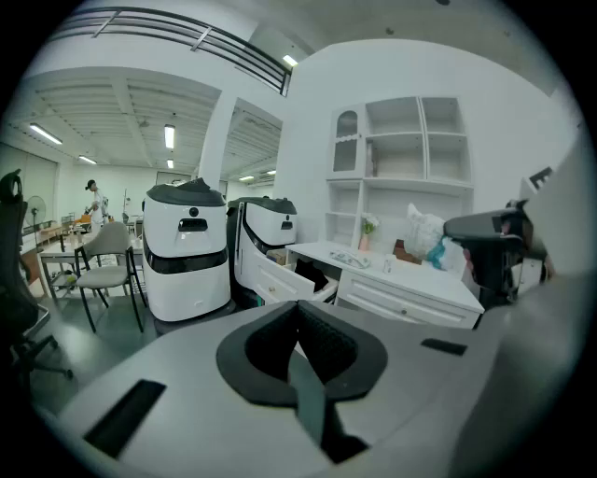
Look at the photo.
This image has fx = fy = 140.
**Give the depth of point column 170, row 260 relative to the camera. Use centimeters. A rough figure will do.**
61cm

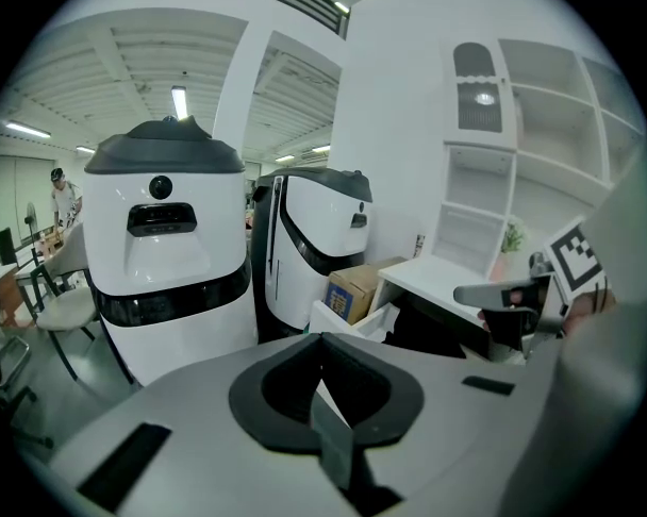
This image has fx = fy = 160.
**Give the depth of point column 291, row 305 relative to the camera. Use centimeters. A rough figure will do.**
81cm

